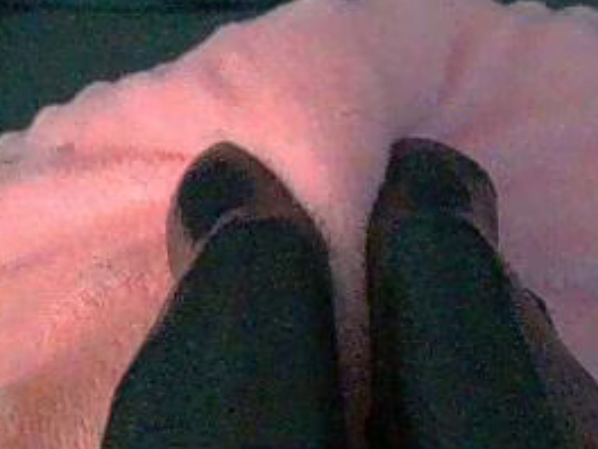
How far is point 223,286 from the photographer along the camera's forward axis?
69 mm

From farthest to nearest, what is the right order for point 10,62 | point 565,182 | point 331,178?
point 10,62 > point 565,182 > point 331,178

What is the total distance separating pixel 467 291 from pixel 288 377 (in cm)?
1.6

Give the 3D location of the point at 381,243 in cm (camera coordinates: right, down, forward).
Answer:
(0.7, 0.2, 7.9)

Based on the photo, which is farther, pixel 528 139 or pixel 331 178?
pixel 528 139

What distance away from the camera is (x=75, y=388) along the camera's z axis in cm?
9.3

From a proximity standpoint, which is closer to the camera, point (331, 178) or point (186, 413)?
point (186, 413)

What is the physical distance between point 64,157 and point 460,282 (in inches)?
3.19

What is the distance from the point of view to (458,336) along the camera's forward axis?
0.067 meters

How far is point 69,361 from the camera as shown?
0.096m

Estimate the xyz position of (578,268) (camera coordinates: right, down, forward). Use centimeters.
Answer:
(3.3, 0.5, 10.9)

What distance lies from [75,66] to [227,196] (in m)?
0.386

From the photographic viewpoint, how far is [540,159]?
118 millimetres

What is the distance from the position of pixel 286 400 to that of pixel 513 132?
68mm

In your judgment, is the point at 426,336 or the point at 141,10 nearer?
the point at 426,336

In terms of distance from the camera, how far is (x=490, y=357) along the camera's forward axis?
6.5 cm

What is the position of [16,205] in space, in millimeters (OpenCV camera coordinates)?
(-40, -3, 128)

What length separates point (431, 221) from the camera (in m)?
0.079

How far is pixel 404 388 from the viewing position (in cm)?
6.5

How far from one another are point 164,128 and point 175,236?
32mm

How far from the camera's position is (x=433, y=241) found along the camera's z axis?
7.5 cm

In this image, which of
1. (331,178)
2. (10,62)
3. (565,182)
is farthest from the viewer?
(10,62)
